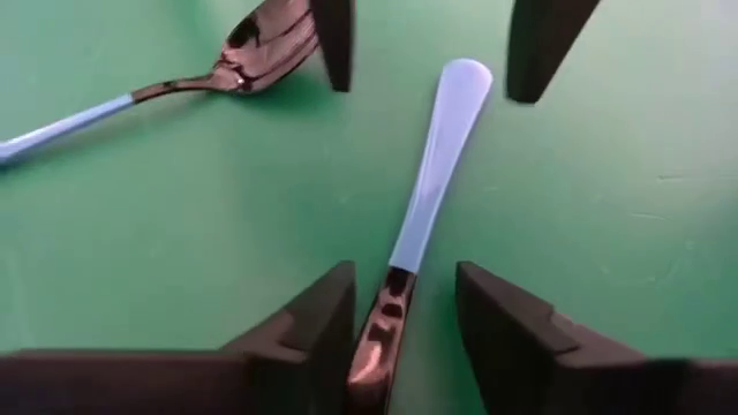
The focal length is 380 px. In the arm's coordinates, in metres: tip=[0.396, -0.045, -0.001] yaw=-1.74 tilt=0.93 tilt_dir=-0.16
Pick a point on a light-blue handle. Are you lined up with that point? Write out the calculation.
Light-blue handle: pixel (465, 84)
Where the gripper would land if lowered straight down: (406, 278)
Offset right in the picture ≈ 0.028 m
Offset up in the picture ≈ 0.083 m
Picture right, in the arm's axes = (cos(yaw), sin(yaw)) = (cos(-1.74), sin(-1.74)) = (-0.168, -0.986)
Picture up, in the arm's axes = (-sin(yaw), cos(yaw)) = (0.986, -0.168)
Move = offset right × picture right + offset up × picture up = 0.028 × (-0.168, -0.986) + 0.083 × (0.986, -0.168) = (0.077, -0.042) m
New position = tip + move = (0.396, -0.045) + (0.077, -0.042) = (0.473, -0.087) m
Distance to move = √(0.077² + (-0.042)²) = 0.088 m
Lined up (within 0.02 m)? 0.088 ≥ 0.02, so no
